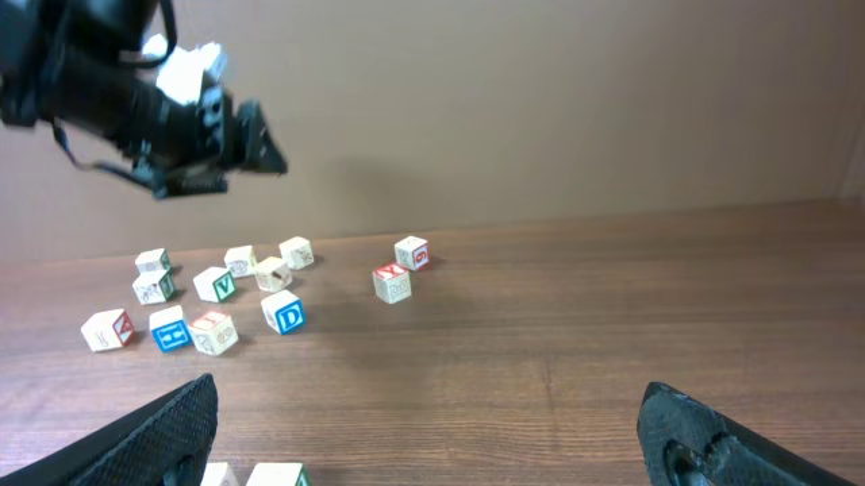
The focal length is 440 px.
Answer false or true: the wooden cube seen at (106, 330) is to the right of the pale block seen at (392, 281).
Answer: False.
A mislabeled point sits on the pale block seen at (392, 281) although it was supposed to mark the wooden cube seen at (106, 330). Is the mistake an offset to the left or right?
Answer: Right.
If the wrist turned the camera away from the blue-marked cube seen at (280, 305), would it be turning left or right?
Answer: Right.
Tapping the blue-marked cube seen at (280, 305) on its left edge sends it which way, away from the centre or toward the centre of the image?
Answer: Toward the centre.
